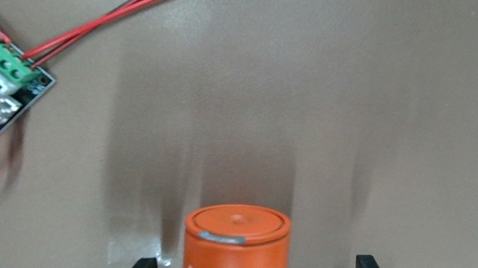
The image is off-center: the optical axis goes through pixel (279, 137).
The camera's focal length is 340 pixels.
I need the 3D location of the orange cylinder in the camera's coordinate frame (x right, y down, z forward). What is it in cm? (-1.6, 4.6, 12.5)
